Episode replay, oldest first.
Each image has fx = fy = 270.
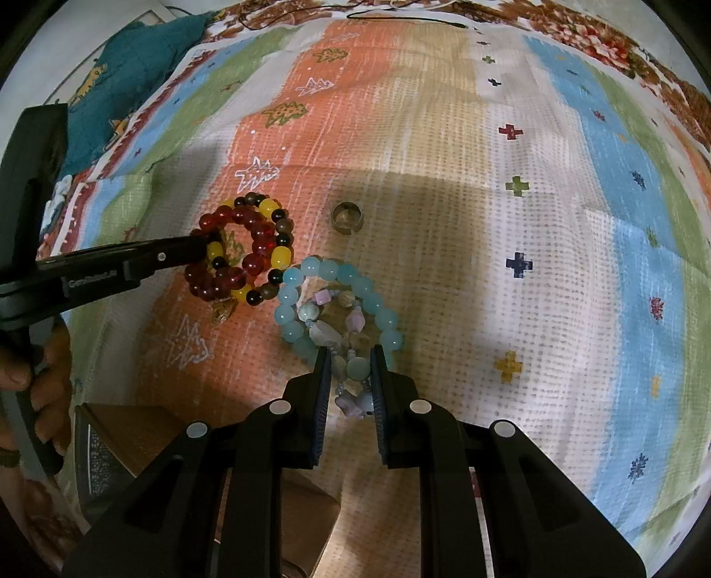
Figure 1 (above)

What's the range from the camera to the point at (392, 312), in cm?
14.0 cm
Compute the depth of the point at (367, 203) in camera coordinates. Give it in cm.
16.4 cm
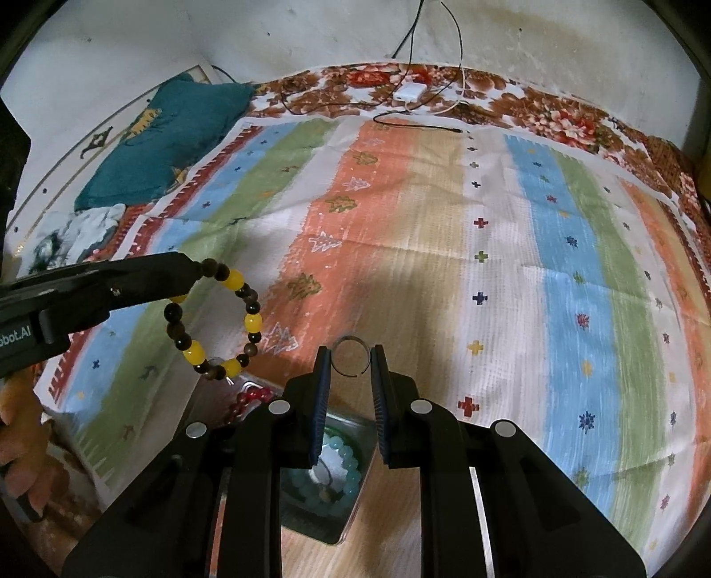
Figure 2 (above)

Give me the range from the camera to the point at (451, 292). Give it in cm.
27.4 cm
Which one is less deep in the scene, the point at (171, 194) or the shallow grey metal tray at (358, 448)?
The shallow grey metal tray at (358, 448)
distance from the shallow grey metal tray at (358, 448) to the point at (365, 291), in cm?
15.7 cm
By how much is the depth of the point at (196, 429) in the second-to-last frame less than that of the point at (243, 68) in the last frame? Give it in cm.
71.4 cm
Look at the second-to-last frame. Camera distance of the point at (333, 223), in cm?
16.3 cm
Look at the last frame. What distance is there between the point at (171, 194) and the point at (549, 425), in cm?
74.8 cm
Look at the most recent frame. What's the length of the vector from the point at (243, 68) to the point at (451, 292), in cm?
119.0 cm
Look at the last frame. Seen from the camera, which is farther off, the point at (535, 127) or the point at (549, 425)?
The point at (535, 127)
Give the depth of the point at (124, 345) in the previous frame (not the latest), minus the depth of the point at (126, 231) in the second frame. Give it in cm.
-27.7 cm
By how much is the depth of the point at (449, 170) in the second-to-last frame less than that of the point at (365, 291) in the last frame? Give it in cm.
12.8 cm
